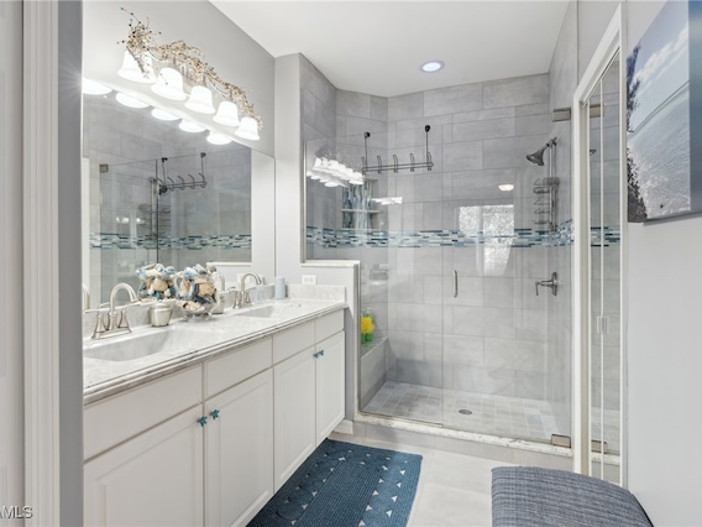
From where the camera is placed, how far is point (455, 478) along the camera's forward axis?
2.25 meters

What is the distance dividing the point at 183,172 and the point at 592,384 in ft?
7.78

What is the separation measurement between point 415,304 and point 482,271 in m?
0.59

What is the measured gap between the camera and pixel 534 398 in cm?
300

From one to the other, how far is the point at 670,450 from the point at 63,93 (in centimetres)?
167

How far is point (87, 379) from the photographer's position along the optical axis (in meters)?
1.03

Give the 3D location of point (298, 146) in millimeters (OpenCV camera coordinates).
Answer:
(-384, -851, 2885)

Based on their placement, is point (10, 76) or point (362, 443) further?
point (362, 443)

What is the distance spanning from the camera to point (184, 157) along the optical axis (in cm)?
213

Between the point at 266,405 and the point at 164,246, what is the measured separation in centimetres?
93

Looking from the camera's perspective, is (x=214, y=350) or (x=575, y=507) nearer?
(x=575, y=507)

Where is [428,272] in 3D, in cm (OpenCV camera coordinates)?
(63, 8, 328)

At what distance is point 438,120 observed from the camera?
3522mm

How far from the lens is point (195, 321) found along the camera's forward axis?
2004 millimetres

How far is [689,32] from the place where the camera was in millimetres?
891

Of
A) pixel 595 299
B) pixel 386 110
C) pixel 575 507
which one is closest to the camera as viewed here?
pixel 575 507

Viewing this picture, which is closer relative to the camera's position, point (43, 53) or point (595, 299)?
point (43, 53)

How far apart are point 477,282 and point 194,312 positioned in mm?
2178

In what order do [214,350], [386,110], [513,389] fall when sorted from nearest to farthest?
[214,350], [513,389], [386,110]

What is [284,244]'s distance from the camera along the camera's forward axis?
2929 millimetres

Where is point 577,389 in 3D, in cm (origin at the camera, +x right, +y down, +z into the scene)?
(121, 67, 215)

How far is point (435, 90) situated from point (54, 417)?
3.55 metres

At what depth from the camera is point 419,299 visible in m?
3.29
